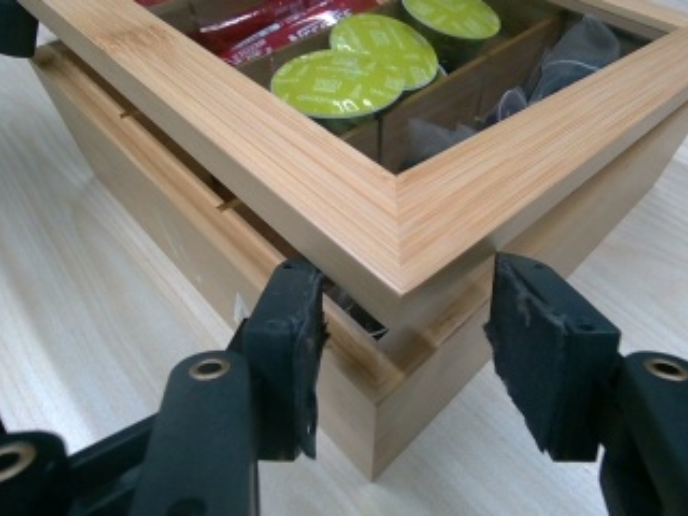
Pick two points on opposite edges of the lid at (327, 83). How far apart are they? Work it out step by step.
Actual size ≈ 5.2 cm
Opposite edges: (271, 83), (403, 83)
Size in pixels = 403 - 271 = 132 px
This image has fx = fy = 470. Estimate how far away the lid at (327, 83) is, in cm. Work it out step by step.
Depth = focal length * actual size / size in pixels = 470 * 5.2 / 132 = 18.5 cm
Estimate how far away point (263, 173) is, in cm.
9.5
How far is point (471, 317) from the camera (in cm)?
11.4
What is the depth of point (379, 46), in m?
0.219
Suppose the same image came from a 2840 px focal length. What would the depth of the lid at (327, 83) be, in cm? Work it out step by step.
Depth = focal length * actual size / size in pixels = 2840 * 5.2 / 132 = 111.9 cm
